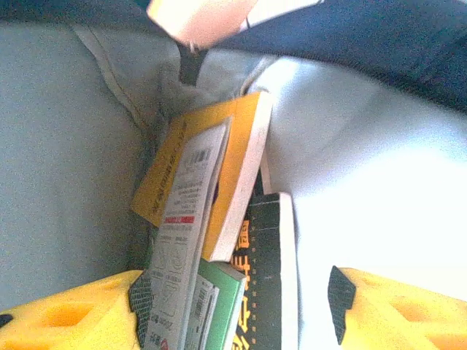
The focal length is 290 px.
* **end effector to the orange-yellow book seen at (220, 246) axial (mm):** 117
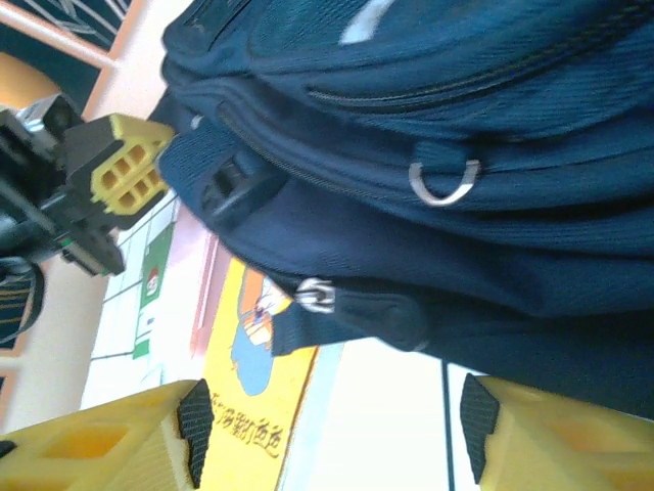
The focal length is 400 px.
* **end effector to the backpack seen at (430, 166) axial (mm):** 30
